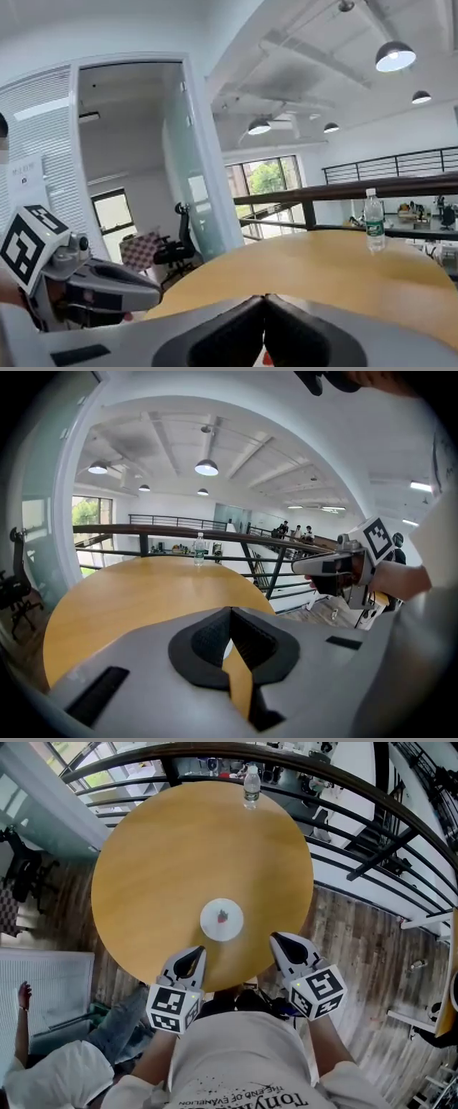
From the viewpoint of this photo, point (207, 75) is 1.4 meters away.
Relative to the camera, point (376, 160) sits at a depth of 3.9 meters.
Looking through the camera, point (420, 189) is about 0.4 meters away.
The camera sees point (128, 124) at a depth of 3.4 meters.
